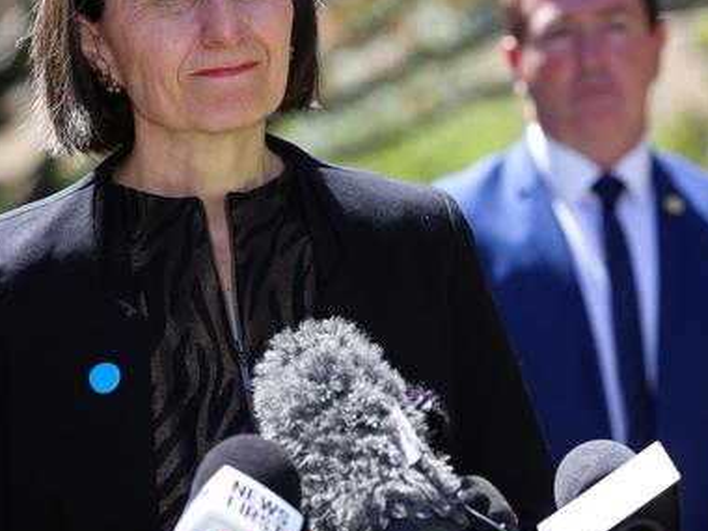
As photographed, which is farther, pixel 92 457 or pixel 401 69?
pixel 401 69

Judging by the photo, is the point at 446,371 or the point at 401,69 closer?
the point at 446,371

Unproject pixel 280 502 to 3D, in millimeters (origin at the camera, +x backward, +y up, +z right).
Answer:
(-2219, -265, -83)

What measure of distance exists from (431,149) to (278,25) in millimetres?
13880

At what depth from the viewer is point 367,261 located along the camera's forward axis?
9.49ft

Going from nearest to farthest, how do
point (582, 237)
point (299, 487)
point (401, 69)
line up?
point (299, 487) < point (582, 237) < point (401, 69)

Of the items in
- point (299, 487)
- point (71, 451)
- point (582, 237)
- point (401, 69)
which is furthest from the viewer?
point (401, 69)

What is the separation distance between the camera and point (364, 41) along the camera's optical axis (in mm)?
10680

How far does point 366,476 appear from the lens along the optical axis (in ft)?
7.62

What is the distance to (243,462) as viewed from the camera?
2258 mm

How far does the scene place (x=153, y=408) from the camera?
2.77 m

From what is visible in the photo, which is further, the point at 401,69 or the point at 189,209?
the point at 401,69

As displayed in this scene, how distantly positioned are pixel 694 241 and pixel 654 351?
11.5 inches

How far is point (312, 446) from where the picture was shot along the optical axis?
240 centimetres

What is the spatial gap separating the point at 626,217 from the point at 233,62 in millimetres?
2004

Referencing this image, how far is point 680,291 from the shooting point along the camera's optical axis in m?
4.55

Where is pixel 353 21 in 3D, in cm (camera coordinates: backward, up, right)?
(-1072, 132, -1)

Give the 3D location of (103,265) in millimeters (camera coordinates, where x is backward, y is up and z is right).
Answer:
(-2846, 0, -362)

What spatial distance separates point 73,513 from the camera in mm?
2740

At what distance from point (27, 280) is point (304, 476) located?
63cm

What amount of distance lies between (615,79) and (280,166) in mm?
1870

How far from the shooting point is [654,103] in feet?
62.0

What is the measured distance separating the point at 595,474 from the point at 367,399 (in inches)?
13.4
